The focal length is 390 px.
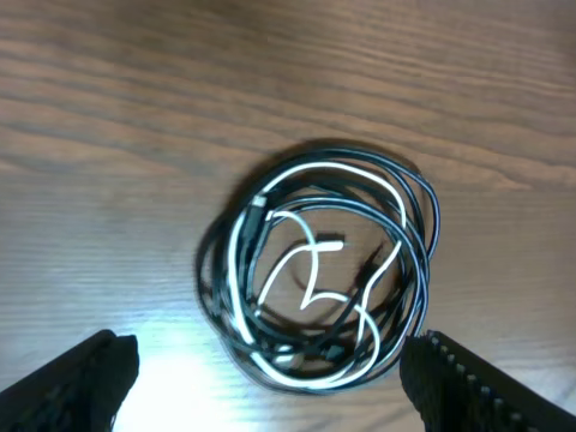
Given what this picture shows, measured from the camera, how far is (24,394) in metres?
0.062

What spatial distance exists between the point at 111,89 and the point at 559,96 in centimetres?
35.1

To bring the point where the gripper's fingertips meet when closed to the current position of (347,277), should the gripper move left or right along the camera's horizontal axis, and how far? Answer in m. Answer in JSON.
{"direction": "right", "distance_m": 0.048}

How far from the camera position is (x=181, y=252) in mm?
245

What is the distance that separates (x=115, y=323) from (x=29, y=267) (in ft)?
0.196

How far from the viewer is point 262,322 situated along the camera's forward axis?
254mm

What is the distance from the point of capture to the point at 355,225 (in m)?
0.285

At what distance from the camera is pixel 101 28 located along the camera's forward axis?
213 millimetres

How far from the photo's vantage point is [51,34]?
0.205 m

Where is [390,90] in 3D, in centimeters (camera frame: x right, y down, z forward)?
(7.3, -8.9, 28.1)

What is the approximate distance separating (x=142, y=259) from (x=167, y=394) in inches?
3.67

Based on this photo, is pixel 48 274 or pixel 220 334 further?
pixel 220 334

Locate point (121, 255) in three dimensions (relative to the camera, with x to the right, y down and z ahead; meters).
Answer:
(-0.101, 0.024, 0.233)

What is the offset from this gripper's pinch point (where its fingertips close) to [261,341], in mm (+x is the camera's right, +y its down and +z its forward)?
(-13, 48, 159)

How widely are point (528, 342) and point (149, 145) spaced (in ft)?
1.197

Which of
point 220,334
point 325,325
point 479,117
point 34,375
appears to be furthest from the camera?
point 479,117

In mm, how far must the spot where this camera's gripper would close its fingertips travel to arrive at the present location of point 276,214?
157

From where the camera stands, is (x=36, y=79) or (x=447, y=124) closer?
(x=36, y=79)

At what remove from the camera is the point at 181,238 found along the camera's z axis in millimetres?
243

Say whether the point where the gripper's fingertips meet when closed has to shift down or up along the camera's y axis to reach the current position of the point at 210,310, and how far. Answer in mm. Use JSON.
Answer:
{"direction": "down", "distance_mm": 28}

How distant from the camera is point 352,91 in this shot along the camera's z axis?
270mm

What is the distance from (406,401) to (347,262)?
0.444 feet

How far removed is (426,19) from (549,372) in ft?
1.108

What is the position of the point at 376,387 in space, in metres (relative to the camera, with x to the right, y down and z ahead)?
(0.069, 0.135, 0.310)

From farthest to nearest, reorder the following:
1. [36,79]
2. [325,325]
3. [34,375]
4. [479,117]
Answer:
[479,117] → [325,325] → [36,79] → [34,375]

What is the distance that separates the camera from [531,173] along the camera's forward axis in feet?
1.101

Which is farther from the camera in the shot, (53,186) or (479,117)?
(479,117)
